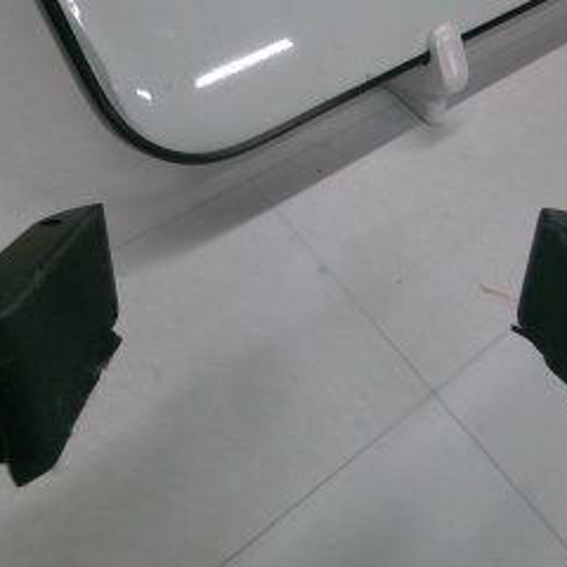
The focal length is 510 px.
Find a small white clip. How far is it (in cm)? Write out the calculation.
Pixel: (426, 86)
Opposite edges: (411, 107), (463, 46)
Size in the image = sqrt((463 - 411)**2 + (107 - 46)**2) = 80 px
Real size ~ 2.9 cm
Depth = focal length * real size / size in the image = 510 * 2.9 / 80 = 18.5 cm
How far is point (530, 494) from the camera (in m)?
0.136
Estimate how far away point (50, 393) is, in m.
0.074
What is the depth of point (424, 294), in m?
0.163
